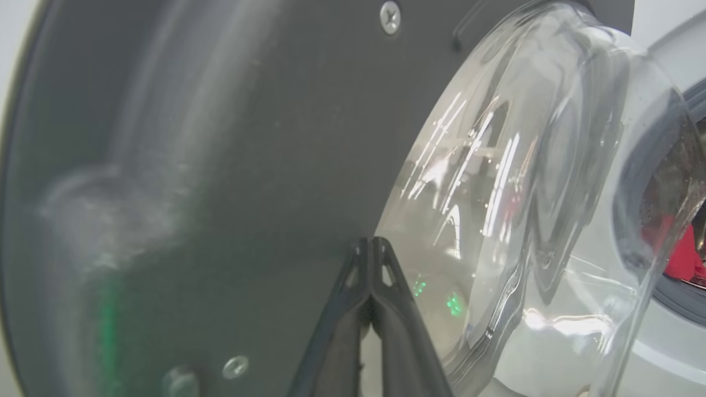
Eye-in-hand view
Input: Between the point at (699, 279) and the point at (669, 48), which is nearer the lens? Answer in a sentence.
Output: Out of the point at (669, 48) and the point at (699, 279), closest to the camera is the point at (669, 48).
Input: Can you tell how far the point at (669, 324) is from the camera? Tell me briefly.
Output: The point at (669, 324) sits 366 mm from the camera.
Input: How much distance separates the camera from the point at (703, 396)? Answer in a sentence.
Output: From where the picture was taken, the point at (703, 396) is about 339 mm away.
